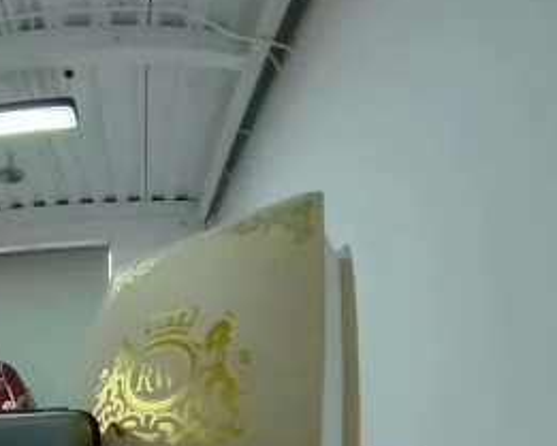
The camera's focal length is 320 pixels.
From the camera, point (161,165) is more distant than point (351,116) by 4.7 ft.
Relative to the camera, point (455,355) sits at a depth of 2.3 ft.
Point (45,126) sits 4.9 ft from the camera.
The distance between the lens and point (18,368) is 7.2 ft.
